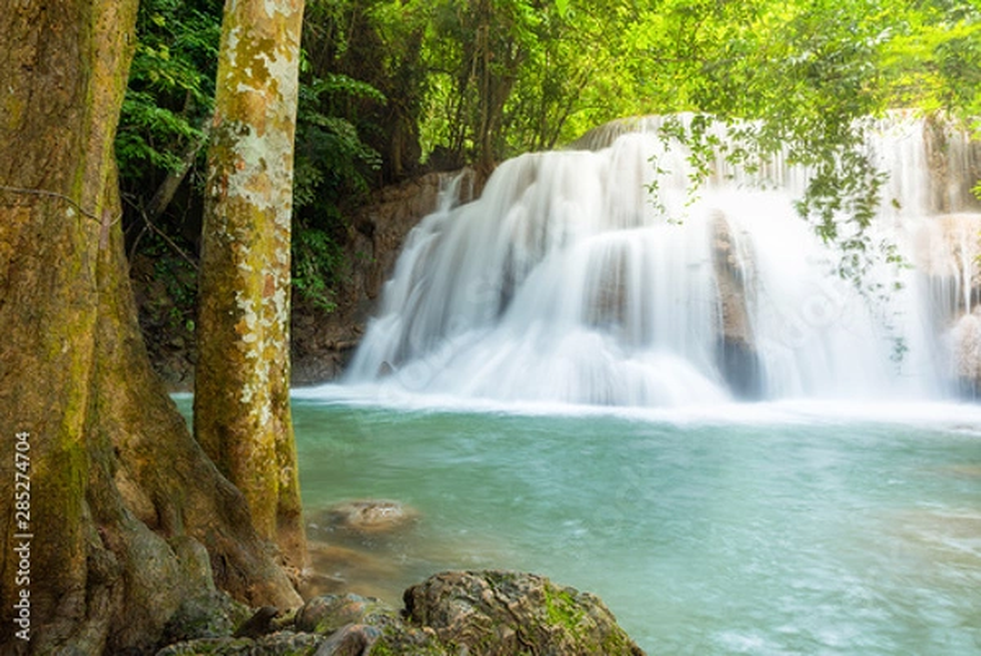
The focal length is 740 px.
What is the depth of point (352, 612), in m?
2.164
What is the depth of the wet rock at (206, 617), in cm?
241.0
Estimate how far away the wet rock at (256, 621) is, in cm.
228.7
